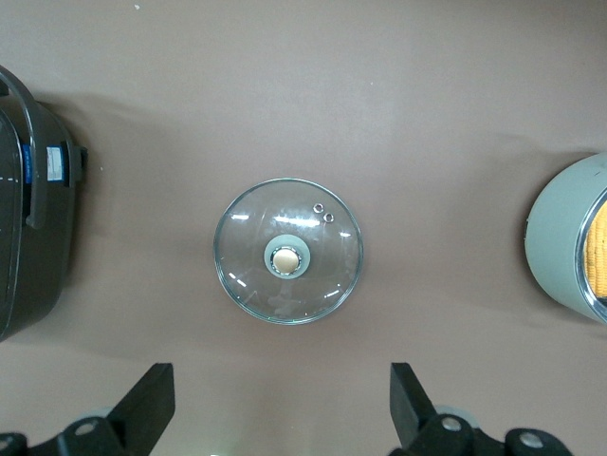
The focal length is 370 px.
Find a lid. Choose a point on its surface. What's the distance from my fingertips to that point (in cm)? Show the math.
Where the fingertips would meet: pixel (283, 371), depth ≈ 16.4 cm
Lid: pixel (289, 251), depth ≈ 54.1 cm
Forward = object depth - fingertip depth = 54.1 - 16.4 = 37.7 cm
Right of the fingertips ≈ -1.4 cm
Down from the fingertips ≈ -3.4 cm
Total distance = sqrt(forward^2 + right^2 + down^2) = sqrt(37.7^2 + (-1.4)^2 + (-3.4)^2) = 37.9 cm
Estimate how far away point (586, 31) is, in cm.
53.1
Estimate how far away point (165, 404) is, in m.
0.145
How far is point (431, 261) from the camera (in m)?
0.594
